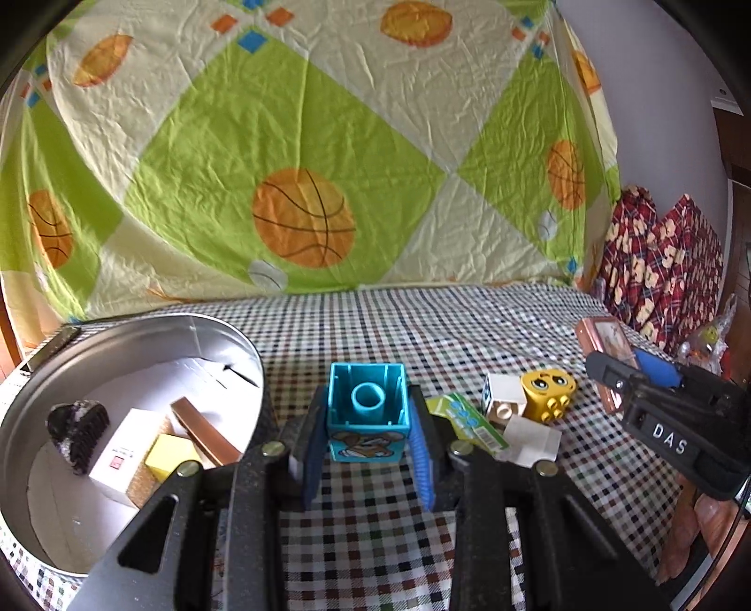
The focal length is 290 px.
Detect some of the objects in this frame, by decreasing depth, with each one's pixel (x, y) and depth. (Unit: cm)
1. white box: [504, 396]; 20.8 cm
2. yellow toy block: [548, 393]; 20.6 cm
3. green packet: [468, 424]; 18.9 cm
4. white eraser: [530, 442]; 17.2 cm
5. brown wooden stick: [212, 444]; 15.6 cm
6. yellow cube: [168, 452]; 14.2 cm

